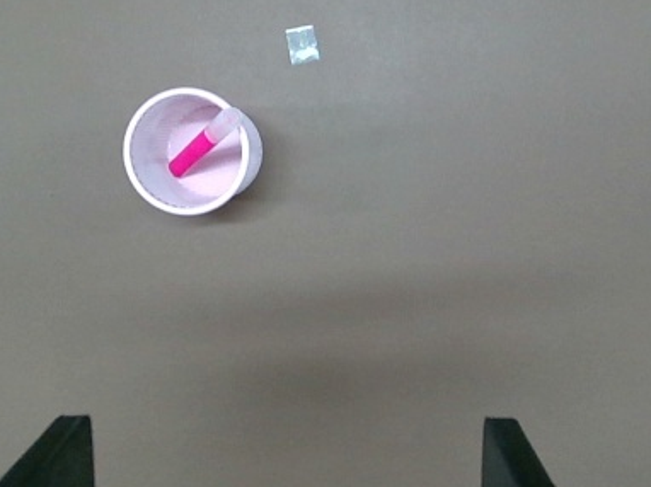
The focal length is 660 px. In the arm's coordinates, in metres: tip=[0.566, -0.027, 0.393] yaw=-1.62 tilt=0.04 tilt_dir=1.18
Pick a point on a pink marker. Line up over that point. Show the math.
Pink marker: pixel (227, 121)
Going straight down, the gripper lands at: (339, 219)
Error right in the picture ≈ -0.083 m
Error up in the picture ≈ 0.084 m
Picture right, in the arm's axes = (cos(yaw), sin(yaw)) = (cos(-1.62), sin(-1.62)) = (-0.049, -0.999)
Picture up, in the arm's axes = (-sin(yaw), cos(yaw)) = (0.999, -0.049)
Move = error right × picture right + error up × picture up = -0.083 × (-0.049, -0.999) + 0.084 × (0.999, -0.049) = (0.088, 0.079) m
New position = tip + move = (0.566, -0.027) + (0.088, 0.079) = (0.654, 0.052) m
Length of the move = √(0.088² + 0.079²) = 0.118 m
Lined up before moving (within 0.02 m)? 0.118 ≥ 0.02, so no
